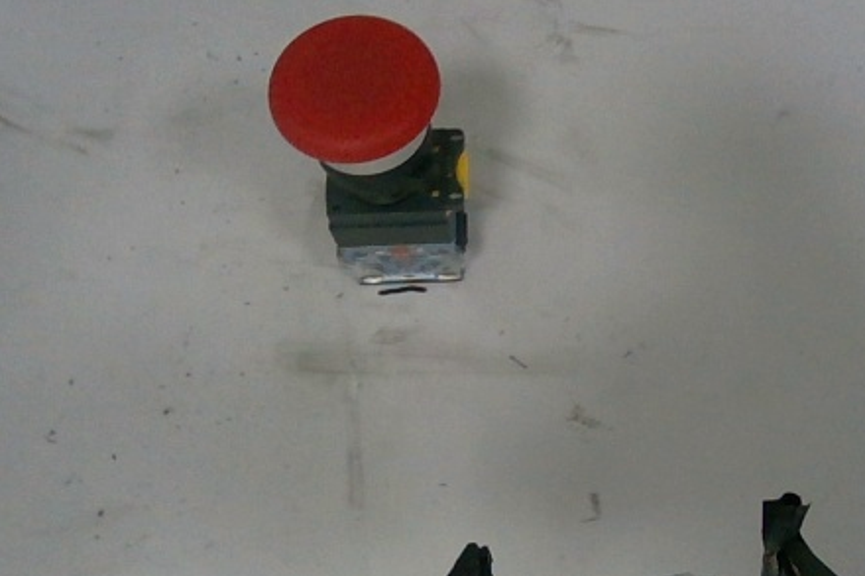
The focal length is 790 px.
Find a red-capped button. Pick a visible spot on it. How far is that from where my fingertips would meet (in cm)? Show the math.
Where the fingertips would meet: pixel (595, 555), depth ≈ 10.0 cm
Red-capped button: pixel (356, 83), depth ≈ 17.5 cm
Forward = object depth - fingertip depth = 17.5 - 10.0 = 7.5 cm
Right of the fingertips ≈ -4.8 cm
Down from the fingertips ≈ -8.9 cm
Distance = sqrt(forward^2 + right^2 + down^2) = sqrt(7.5^2 + (-4.8)^2 + (-8.9)^2) = 12.6 cm
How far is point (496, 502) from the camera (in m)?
0.218
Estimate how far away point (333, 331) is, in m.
0.236
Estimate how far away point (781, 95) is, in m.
0.258
